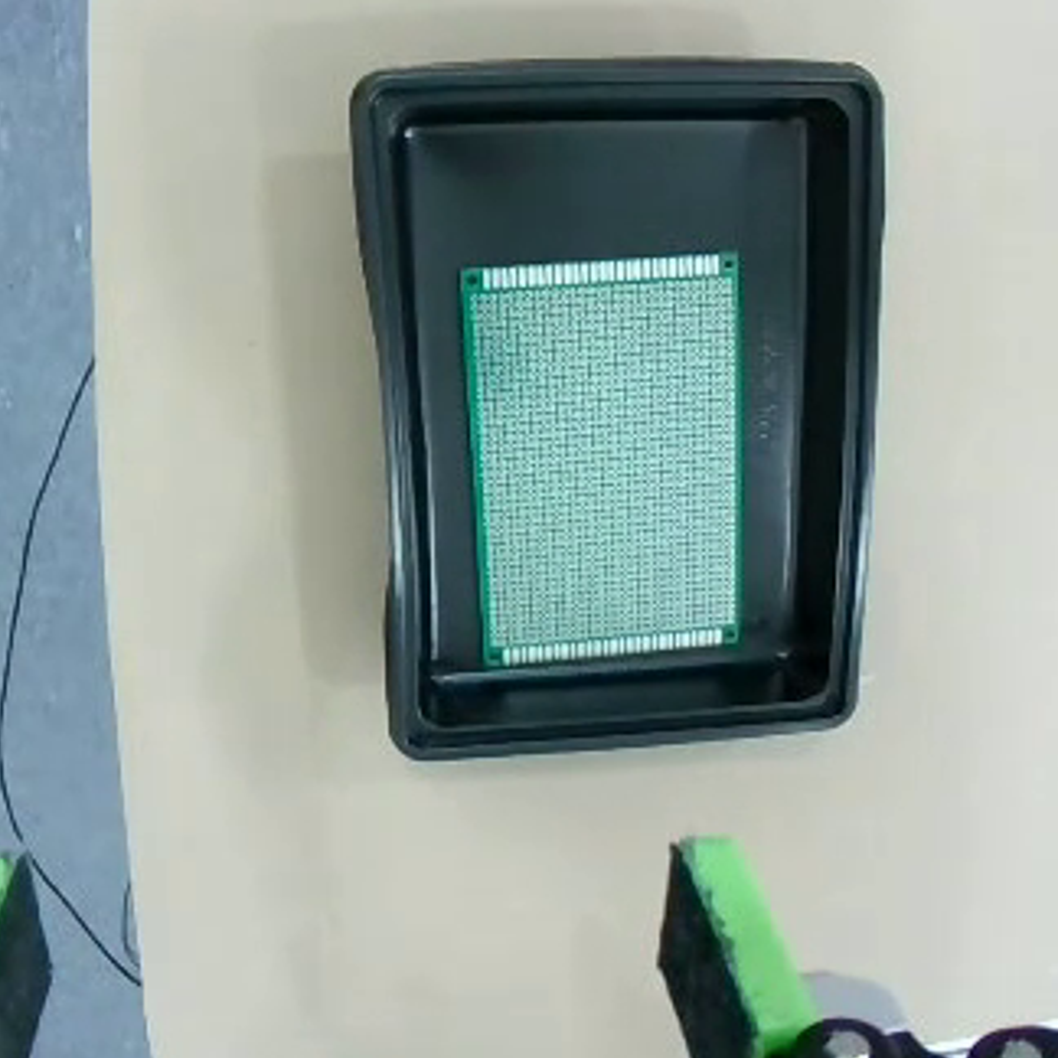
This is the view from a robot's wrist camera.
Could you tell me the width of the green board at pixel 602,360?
7.8 centimetres
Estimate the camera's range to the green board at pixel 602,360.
32.5 centimetres
